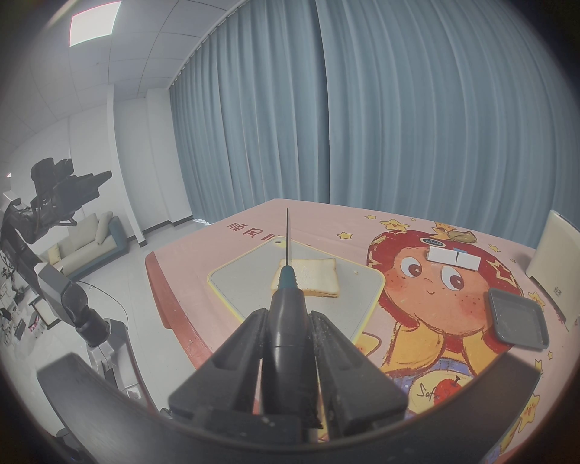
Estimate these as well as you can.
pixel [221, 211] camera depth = 220 cm
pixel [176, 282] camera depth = 25 cm
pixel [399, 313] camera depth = 17 cm
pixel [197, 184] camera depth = 236 cm
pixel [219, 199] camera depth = 211 cm
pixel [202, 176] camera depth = 217 cm
